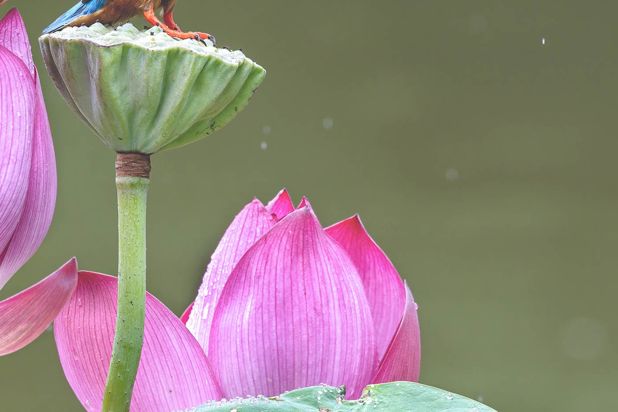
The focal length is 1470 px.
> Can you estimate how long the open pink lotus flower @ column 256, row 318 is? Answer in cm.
Approx. 12.9 centimeters.
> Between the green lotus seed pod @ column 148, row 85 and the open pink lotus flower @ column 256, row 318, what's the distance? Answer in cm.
Approx. 9.2 centimeters.
